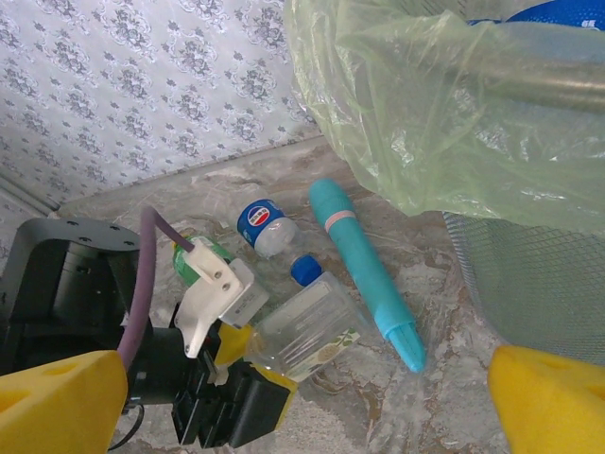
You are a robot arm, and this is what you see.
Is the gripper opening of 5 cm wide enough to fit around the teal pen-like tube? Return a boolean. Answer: True
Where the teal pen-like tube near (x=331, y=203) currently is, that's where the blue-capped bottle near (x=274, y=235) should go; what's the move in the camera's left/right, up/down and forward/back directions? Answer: 6.3 cm to the right / 3.6 cm up / 0.1 cm forward
